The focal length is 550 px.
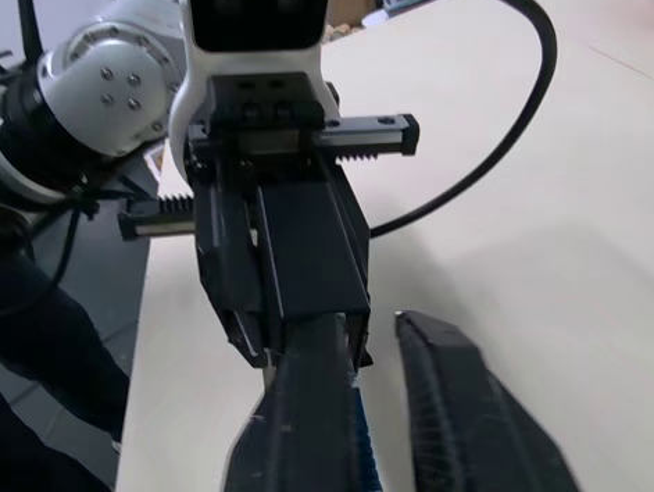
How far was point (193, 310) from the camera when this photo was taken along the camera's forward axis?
13.49 inches

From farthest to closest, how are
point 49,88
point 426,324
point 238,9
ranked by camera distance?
point 49,88 > point 238,9 > point 426,324

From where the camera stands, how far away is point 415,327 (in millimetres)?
88

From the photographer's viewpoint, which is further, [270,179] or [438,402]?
[270,179]

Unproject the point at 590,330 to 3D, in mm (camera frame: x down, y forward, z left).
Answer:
(38, 248, -120)

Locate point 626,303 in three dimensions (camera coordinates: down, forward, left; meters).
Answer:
(0.027, 0.252, -0.138)

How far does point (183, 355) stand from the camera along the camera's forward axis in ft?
1.04

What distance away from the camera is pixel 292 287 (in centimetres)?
11.4

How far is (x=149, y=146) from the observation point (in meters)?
0.26

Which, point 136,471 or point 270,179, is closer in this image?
point 270,179

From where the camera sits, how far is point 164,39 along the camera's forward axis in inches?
9.05

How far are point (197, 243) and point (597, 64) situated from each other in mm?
397

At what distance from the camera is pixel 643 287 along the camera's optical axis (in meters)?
0.26

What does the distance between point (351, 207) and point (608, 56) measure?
0.37 m

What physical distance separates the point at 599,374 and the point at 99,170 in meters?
0.25

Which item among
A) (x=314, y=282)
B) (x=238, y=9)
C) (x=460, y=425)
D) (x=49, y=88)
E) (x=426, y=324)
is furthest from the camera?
(x=49, y=88)

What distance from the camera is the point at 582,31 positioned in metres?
0.47

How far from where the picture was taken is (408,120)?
0.17m

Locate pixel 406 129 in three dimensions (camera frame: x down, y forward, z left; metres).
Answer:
(-0.035, 0.171, -0.024)

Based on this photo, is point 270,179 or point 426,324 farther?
point 270,179

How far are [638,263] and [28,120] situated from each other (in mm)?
293

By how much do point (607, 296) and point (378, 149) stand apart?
154 mm

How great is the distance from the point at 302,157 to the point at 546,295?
163 millimetres
